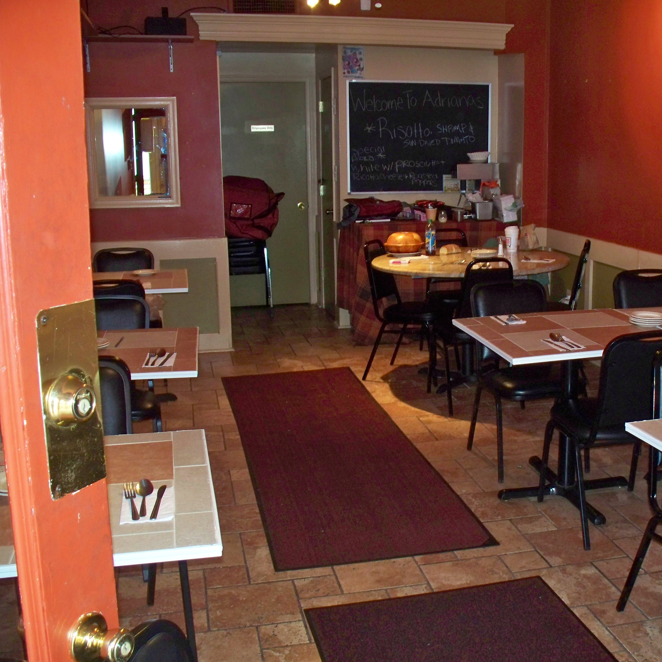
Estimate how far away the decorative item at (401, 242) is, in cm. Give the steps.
Endpoints: (384, 244), (423, 243)
Actual span ~ 29.0 cm
Span in the image = sqrt((423 - 384)**2 + (244 - 243)**2) = 39 px
Focal length ~ 890 px
Depth = focal length * actual span / span in the image = 890 * 29.0 / 39 = 661.8 cm
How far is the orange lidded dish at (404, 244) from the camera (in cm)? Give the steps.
Endpoints: (384, 244), (423, 244)
Actual span ~ 29.1 cm
Span in the image = 423 - 384 = 39 px
Depth = focal length * actual span / span in the image = 890 * 29.1 / 39 = 664.1 cm
